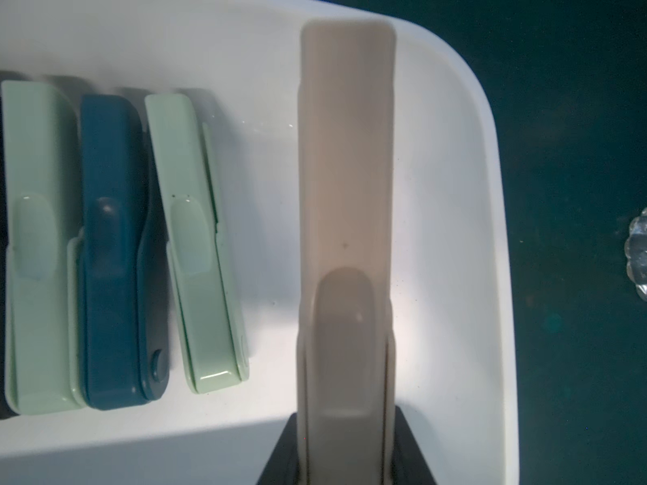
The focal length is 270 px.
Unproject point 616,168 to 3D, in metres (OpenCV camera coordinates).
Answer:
(0.265, -0.063, 0.229)

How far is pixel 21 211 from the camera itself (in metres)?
0.122

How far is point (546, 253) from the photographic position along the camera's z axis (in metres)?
0.210

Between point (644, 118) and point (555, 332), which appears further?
point (644, 118)

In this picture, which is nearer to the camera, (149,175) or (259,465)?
(149,175)

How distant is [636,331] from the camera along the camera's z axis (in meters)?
0.218

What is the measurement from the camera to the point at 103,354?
12.2 cm

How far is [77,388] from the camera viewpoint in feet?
0.392

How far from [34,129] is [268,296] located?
0.125 m

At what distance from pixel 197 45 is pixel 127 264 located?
0.310ft

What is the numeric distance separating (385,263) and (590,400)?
10.93 inches

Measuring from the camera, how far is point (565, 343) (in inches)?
8.10

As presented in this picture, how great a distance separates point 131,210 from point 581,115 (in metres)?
0.343

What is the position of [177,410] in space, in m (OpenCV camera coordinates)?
(-0.081, 0.088, 0.155)

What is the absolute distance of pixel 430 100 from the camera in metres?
0.131

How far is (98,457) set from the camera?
0.481 ft

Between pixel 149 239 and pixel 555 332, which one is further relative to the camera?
pixel 555 332

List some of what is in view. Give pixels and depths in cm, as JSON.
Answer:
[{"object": "box", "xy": [111, 252], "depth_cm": 12.6}, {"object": "beige pliers", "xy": [345, 189], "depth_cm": 6.0}]
